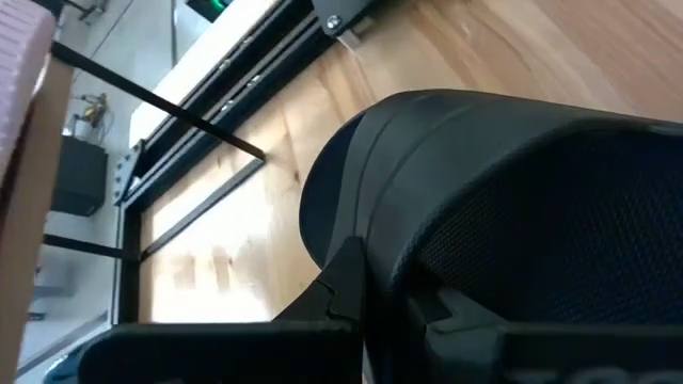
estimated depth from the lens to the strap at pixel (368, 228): 9.9 centimetres
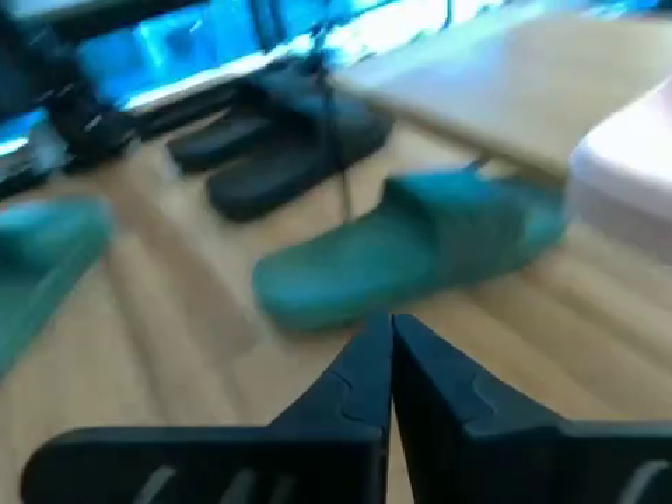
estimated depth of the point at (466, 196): 32.1 centimetres
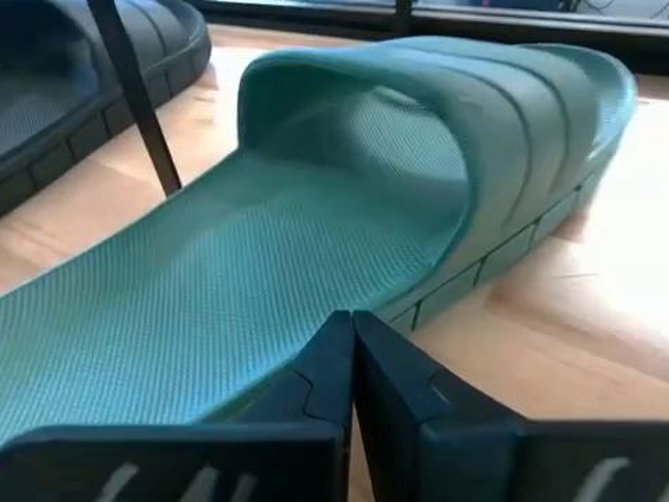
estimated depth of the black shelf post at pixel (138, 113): 15.0 centimetres
